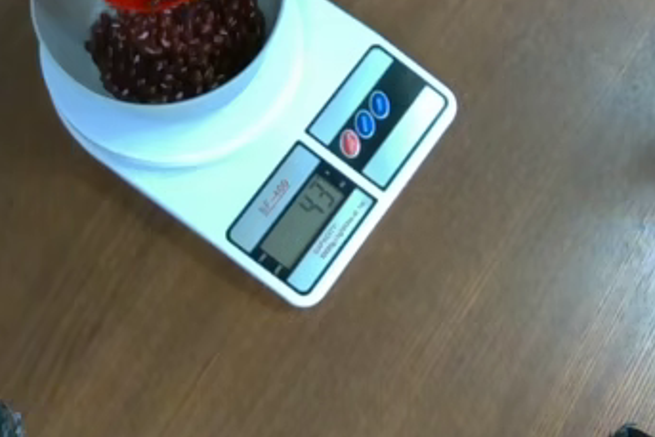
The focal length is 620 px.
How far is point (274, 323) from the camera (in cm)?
34.7
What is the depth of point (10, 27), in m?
0.381
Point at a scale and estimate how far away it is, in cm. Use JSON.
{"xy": [277, 170], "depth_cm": 34.2}
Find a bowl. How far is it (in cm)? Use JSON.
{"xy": [65, 2], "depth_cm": 31.4}
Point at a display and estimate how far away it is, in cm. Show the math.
Location: (304, 220)
Edges: (273, 259), (331, 183)
Size in pixels = √((331 − 273)² + (259 − 183)²) = 96 px
Actual size ≈ 5.3 cm
Depth = focal length × actual size / size in pixels = 620 × 5.3 / 96 = 34.2 cm
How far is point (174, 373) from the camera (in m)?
0.340
